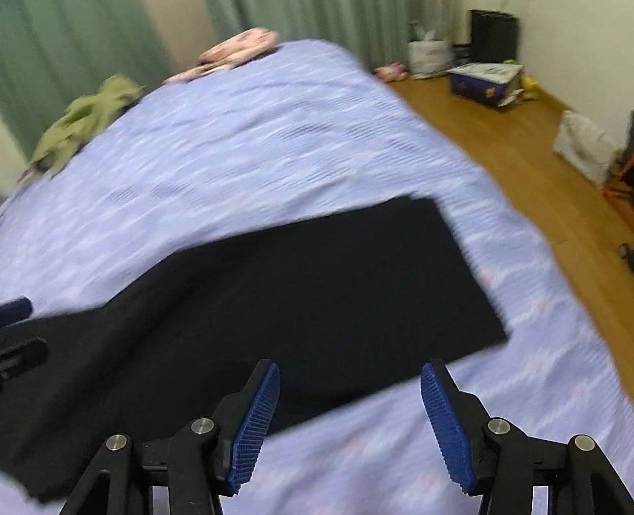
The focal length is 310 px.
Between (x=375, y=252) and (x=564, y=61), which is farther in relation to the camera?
(x=564, y=61)

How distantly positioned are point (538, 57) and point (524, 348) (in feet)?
6.691

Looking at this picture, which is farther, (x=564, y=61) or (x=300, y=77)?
(x=564, y=61)

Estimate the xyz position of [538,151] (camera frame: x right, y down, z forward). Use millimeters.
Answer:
(996, -518, 1118)

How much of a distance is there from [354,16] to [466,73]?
2.480ft

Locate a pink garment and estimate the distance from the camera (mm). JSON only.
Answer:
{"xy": [239, 46], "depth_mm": 891}

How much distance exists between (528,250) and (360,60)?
6.337 feet

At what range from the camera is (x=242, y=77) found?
0.774 metres

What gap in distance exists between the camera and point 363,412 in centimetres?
21.6

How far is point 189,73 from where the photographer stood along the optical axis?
36.51 inches

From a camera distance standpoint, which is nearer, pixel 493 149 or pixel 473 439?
pixel 473 439

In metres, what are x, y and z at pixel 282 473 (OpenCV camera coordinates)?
(-0.031, 0.161, 0.195)

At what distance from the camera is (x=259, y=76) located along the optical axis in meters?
0.745

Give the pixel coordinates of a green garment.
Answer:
(87, 125)

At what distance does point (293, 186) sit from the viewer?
0.396m

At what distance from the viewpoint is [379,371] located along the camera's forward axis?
0.234 metres

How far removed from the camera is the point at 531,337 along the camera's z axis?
228mm

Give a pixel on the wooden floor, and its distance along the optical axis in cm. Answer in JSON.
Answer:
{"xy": [538, 170], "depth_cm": 104.5}

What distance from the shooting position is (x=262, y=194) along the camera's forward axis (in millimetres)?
397

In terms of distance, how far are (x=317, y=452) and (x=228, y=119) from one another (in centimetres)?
59.3
